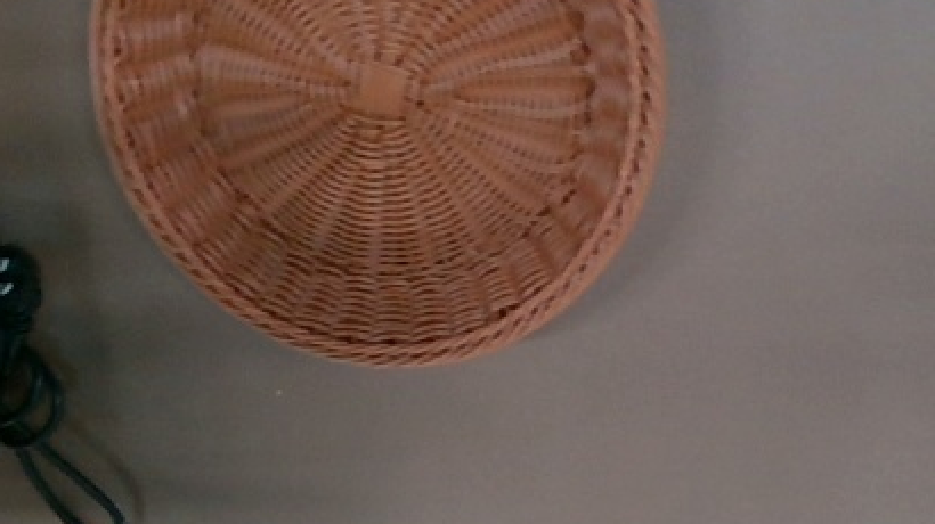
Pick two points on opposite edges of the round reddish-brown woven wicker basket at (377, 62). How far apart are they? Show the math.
Real span ≈ 28.8 cm
Opposite edges: (94, 74), (662, 74)
Span in the image = 662 − 94 = 568 px
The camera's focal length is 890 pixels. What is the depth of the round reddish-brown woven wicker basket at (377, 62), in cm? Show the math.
Depth = focal length × real span ÷ span in the image = 890 × 28.8 ÷ 568 = 45.1 cm
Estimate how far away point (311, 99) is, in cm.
48.5
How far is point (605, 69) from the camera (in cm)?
45.1
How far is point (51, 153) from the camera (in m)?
0.531
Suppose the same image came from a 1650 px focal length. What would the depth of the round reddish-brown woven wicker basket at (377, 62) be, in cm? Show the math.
Depth = focal length × real span ÷ span in the image = 1650 × 28.8 ÷ 568 = 83.7 cm
